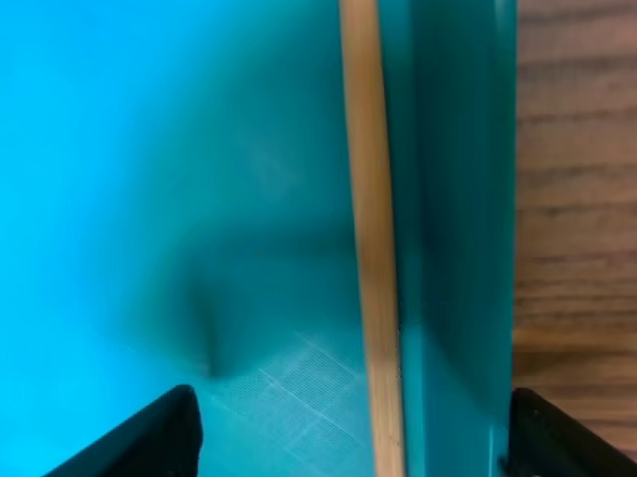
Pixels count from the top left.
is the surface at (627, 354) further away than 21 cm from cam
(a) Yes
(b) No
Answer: b
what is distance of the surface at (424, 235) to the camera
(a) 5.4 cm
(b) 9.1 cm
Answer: b
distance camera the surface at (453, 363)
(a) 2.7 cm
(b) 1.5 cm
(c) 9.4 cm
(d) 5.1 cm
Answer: c
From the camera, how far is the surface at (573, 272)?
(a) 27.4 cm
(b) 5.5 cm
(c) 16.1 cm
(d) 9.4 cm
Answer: d
